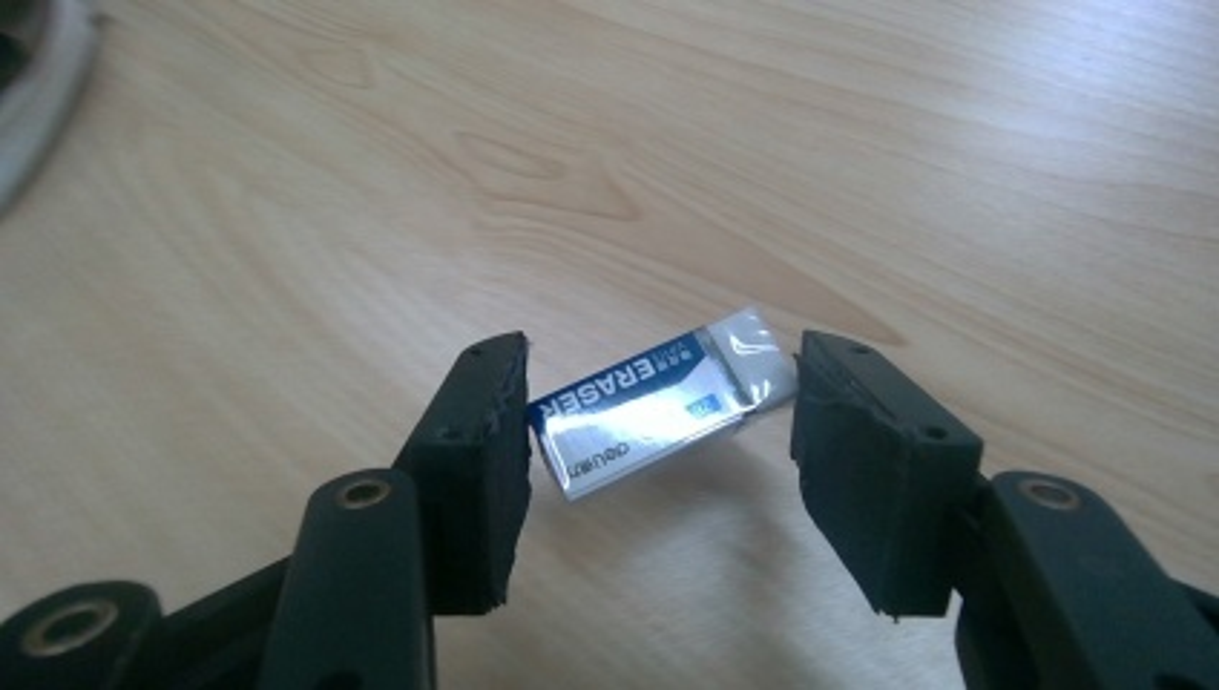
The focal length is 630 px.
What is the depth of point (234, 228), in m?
0.171
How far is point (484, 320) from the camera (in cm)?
15.4
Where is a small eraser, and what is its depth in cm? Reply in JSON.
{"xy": [714, 378], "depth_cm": 8.9}
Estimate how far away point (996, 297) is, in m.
0.148
